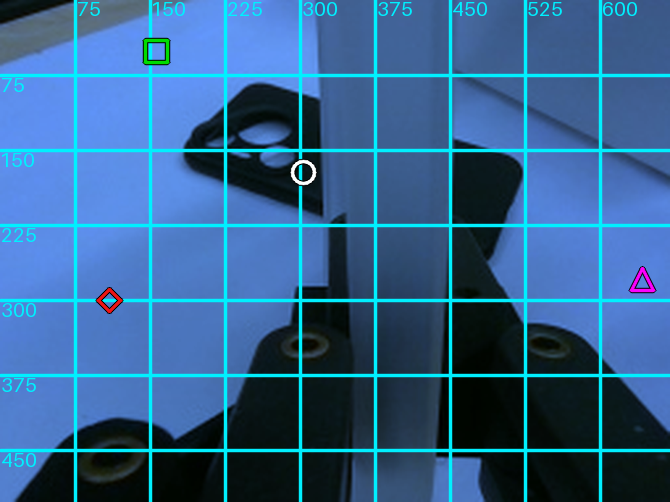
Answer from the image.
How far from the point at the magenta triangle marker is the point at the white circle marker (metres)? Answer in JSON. {"estimate_m": 0.164}
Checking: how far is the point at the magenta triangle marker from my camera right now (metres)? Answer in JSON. {"estimate_m": 0.254}
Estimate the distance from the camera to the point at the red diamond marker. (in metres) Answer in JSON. {"estimate_m": 0.239}
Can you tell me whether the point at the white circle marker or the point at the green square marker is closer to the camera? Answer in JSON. {"estimate": "point at the white circle marker"}
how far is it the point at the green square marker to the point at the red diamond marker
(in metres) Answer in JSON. {"estimate_m": 0.203}
